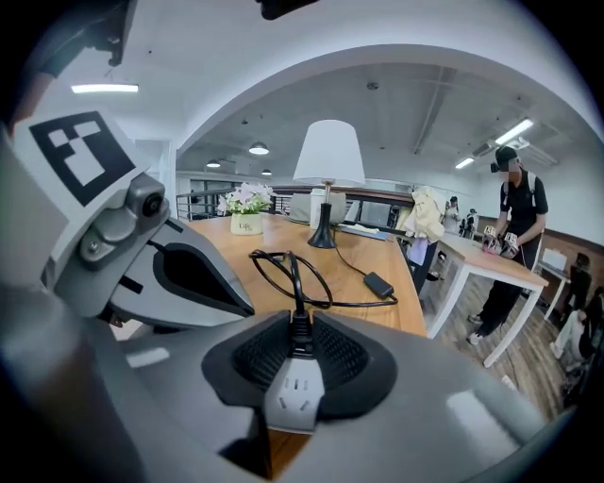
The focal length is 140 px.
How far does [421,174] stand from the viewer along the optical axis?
151.24 inches

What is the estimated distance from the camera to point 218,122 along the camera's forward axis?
1612mm

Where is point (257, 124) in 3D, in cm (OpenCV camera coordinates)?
(-119.2, -315.3, 310.6)

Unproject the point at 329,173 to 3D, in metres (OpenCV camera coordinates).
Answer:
(0.065, -0.157, 0.307)

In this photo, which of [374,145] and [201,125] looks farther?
[374,145]

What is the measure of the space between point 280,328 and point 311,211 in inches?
23.90

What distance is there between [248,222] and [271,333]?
455 mm

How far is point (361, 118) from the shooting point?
269.6 centimetres

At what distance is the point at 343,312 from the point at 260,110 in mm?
4098

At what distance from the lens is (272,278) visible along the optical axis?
0.252 m

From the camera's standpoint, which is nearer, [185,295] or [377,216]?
[185,295]

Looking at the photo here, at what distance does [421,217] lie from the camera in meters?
0.612

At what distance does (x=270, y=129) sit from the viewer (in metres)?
3.419

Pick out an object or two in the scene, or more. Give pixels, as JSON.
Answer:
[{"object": "white power strip", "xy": [293, 391]}]

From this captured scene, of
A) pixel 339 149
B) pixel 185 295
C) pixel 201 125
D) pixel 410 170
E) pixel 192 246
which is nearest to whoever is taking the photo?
pixel 185 295

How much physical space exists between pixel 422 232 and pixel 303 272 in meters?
0.753

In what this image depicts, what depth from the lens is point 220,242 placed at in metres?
0.408

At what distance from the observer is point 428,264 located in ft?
2.267
